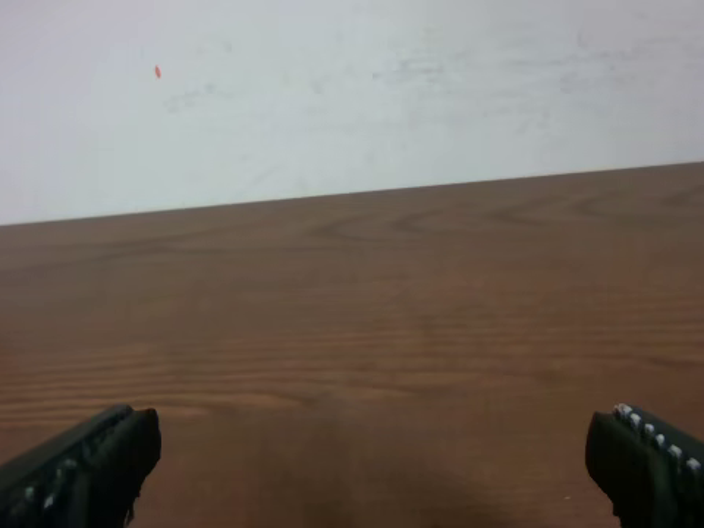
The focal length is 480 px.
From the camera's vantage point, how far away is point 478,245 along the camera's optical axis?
475 mm

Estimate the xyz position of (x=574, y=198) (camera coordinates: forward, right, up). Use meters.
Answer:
(0.544, 0.261, 0.077)

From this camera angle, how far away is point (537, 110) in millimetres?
563

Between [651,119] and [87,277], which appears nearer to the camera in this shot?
[87,277]

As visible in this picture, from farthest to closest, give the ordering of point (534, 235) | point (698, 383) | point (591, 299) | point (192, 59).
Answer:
1. point (192, 59)
2. point (534, 235)
3. point (591, 299)
4. point (698, 383)

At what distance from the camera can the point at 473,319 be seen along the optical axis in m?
0.379

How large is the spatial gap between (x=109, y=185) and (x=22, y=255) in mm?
126

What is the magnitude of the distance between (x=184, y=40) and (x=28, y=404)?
1.277 ft

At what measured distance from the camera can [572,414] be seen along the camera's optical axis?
0.947 ft

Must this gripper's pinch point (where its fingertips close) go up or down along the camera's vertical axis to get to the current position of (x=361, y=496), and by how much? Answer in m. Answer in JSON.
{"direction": "down", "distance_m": 0.094}

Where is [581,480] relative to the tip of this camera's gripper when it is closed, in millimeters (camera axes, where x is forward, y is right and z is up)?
(157, 121, -84)

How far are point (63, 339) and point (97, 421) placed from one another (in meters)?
0.384

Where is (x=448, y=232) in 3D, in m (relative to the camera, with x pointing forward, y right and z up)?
(0.505, 0.103, 0.034)

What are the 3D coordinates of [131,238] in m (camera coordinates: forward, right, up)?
(0.569, -0.257, 0.030)

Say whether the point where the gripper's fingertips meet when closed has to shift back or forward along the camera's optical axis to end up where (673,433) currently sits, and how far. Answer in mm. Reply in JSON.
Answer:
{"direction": "back", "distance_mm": 19}

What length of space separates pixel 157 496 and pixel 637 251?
43.6cm

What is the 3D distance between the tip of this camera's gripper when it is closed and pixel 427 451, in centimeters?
20.4

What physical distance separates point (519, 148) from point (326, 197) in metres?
0.251

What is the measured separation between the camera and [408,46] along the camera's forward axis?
0.526 metres

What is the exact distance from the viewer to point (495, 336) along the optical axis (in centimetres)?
35.7

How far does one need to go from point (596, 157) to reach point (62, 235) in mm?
674

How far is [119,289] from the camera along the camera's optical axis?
1.554 feet

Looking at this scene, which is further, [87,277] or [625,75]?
[625,75]

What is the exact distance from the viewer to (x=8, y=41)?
1.735ft

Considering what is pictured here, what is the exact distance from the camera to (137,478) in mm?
99

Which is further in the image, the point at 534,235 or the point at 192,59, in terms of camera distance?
the point at 192,59

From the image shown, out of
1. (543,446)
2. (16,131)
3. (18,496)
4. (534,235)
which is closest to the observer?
(18,496)
